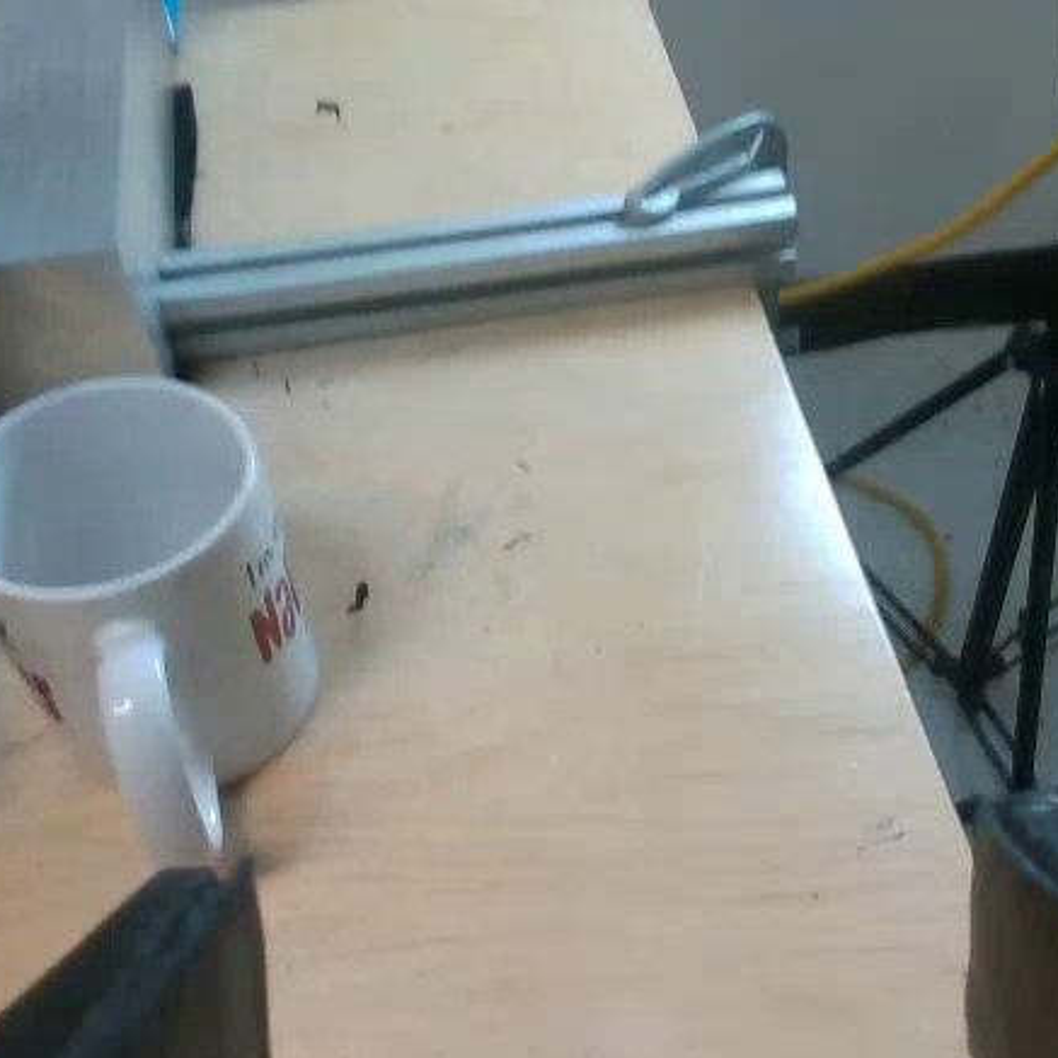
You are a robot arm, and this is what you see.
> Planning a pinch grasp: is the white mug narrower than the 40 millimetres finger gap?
Nope
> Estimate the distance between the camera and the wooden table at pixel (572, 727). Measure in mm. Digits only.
444
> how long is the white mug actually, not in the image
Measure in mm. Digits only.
119
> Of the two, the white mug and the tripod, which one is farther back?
tripod
